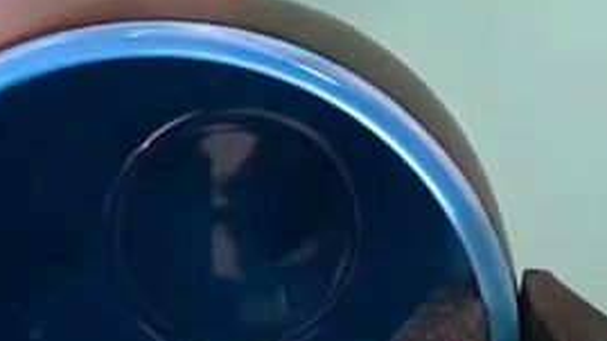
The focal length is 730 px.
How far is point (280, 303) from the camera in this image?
0.539ft

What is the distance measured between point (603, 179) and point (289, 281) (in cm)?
25.2

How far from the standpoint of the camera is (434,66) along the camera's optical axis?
1.210 feet

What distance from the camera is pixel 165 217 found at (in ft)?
0.540

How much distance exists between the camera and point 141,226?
6.46 inches

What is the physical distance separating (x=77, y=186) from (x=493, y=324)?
9.4 centimetres

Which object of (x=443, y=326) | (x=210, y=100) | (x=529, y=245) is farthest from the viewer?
(x=529, y=245)

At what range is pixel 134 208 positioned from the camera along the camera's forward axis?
0.163 m

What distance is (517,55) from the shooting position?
37.2 centimetres

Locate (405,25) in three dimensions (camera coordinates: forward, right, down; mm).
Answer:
(373, 53, -74)

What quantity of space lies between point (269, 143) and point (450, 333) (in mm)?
89

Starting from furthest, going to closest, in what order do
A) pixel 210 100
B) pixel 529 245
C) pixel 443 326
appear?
pixel 529 245, pixel 210 100, pixel 443 326

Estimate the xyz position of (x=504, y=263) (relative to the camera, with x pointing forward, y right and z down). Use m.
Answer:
(0.091, 0.026, 0.012)

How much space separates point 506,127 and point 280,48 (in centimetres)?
29.4

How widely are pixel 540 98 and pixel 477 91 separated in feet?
0.112

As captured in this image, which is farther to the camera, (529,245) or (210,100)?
(529,245)

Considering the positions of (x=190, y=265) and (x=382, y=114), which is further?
(x=190, y=265)

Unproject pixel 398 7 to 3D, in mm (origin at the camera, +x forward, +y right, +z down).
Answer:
(375, 50, -84)

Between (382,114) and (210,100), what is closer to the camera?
(382,114)

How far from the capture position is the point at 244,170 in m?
0.164

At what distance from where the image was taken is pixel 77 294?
156mm

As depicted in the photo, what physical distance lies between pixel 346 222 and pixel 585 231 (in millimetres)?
234

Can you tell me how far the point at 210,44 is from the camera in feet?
0.294
